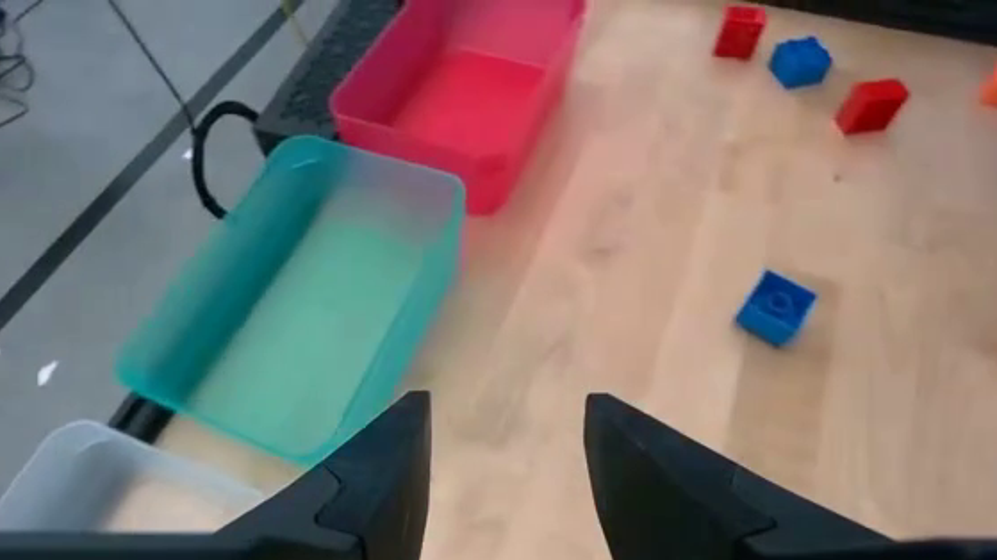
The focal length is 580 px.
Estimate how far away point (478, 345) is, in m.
0.356
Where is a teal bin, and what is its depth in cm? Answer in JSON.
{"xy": [275, 345], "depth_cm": 36.3}
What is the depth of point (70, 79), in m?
1.809
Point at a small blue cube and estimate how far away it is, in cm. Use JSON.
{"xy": [778, 305], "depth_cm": 34.0}
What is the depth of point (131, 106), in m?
1.729
